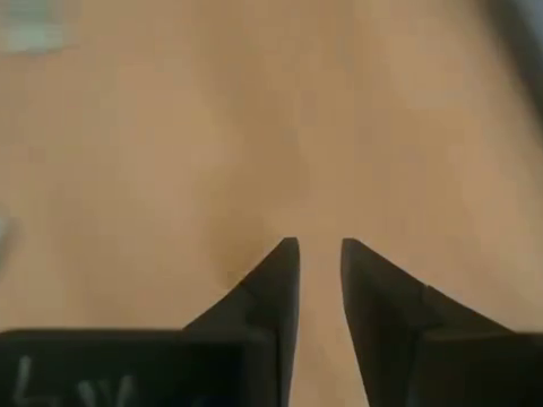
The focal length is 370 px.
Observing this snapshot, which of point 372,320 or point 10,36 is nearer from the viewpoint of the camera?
point 372,320

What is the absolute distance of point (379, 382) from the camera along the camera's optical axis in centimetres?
7.7

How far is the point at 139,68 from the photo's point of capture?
0.274m

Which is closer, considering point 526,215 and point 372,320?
point 372,320

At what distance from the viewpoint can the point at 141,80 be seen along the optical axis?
0.897ft

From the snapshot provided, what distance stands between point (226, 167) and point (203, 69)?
7.8 cm

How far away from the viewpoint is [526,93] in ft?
0.994

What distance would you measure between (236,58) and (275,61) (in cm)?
3.0

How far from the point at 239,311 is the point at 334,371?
226 millimetres

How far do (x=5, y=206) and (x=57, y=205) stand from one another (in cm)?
3.4

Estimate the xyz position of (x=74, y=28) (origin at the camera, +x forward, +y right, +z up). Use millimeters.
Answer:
(273, -146, 130)

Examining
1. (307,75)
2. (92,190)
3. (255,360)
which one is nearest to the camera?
(255,360)

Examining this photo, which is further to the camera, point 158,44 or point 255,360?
point 158,44

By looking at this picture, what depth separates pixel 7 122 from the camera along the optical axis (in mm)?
260

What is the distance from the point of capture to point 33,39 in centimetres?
26.9

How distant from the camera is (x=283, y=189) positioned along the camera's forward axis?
10.77 inches

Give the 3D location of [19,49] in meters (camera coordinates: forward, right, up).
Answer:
(0.267, -0.182, 0.112)

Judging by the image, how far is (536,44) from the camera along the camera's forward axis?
0.295 meters

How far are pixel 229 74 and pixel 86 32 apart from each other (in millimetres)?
109

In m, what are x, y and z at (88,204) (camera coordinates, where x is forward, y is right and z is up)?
(0.259, -0.127, 0.000)

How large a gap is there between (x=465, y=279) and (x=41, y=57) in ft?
1.172

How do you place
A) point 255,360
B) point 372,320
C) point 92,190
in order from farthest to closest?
point 92,190 → point 372,320 → point 255,360

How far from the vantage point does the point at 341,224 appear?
27.4cm
